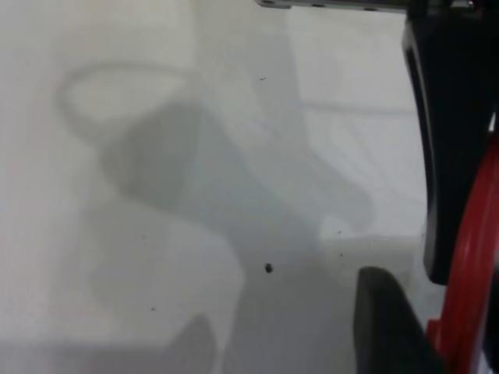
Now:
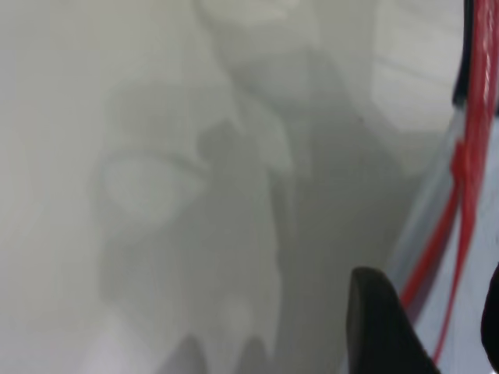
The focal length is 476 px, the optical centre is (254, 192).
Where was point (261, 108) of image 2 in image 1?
[139, 80]
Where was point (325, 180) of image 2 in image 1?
[222, 158]
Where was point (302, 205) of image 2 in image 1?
[196, 191]
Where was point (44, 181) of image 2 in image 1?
out of view
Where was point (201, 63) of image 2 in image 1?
[58, 31]
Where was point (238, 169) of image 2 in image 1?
[113, 159]
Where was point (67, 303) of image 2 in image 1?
out of view
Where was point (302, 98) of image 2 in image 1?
[190, 63]
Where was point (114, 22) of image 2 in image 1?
out of view
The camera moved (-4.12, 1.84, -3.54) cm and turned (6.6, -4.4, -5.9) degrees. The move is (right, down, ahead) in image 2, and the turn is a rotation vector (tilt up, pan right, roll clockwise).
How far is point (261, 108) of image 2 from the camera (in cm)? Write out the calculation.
In image 1: (139, 80)
Lens distortion: small
Corrected for the turn = (139, 80) rotated by (-6.6, 4.4, 5.9) degrees = (188, 129)
Parallax in x = 188 - 261 = -73 px
Pixels from centre = 188 - 254 = -66 px
Depth = (focal length × move right - pixels from centre × move ahead) / parallax = (476 × (-4.12) - (-66) × (-3.54)) / (-73) = (-1961.12 - 233.64) / (-73) = -2194.76 / (-73) = 30.1 cm
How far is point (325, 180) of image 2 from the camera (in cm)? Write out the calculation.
In image 1: (222, 158)
Lens distortion: small
Corrected for the turn = (222, 158) rotated by (-6.6, 4.4, 5.9) degrees = (259, 212)
Parallax in x = 259 - 325 = -66 px
Pixels from centre = 259 - 254 = 5 px
Depth = (focal length × move right - pixels from centre × move ahead) / parallax = (476 × (-4.12) - 5 × (-3.54)) / (-66) = (-1961.12 - (-17.7)) / (-66) = -1943.42 / (-66) = 29.4 cm
